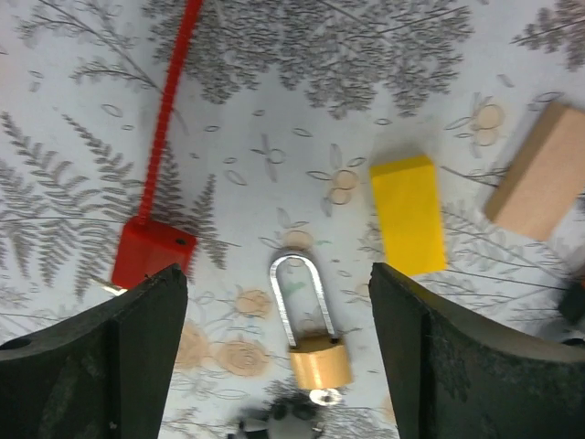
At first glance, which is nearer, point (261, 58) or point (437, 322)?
point (437, 322)

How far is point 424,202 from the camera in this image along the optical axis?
0.16m

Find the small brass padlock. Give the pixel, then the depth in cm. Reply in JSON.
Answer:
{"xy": [311, 340], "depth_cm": 20.8}

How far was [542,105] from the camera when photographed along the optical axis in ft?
0.51

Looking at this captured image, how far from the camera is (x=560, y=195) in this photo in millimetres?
157

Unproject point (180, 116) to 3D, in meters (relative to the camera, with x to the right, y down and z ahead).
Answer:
(-0.047, -0.043, 0.166)

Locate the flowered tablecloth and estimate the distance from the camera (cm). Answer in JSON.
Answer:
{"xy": [272, 137], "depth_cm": 16.7}

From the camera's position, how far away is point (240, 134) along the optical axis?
0.17 m

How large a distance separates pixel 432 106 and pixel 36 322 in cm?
23.7

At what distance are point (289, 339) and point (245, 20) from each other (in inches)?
5.94

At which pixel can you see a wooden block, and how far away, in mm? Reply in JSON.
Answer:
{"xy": [551, 169], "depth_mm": 154}

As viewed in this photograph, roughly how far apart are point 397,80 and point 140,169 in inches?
4.57

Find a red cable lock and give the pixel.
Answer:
[152, 249]

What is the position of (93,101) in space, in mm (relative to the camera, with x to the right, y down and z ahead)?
(-85, -50, 165)

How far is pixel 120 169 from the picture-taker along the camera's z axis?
0.582ft

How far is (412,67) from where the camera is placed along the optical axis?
152 millimetres

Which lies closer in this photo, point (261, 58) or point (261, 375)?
point (261, 58)

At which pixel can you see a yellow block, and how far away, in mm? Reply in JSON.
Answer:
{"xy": [409, 215], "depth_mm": 165}

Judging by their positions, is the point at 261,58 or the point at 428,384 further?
the point at 261,58

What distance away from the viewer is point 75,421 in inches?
2.70

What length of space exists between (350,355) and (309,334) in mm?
26

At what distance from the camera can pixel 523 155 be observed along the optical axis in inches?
6.27
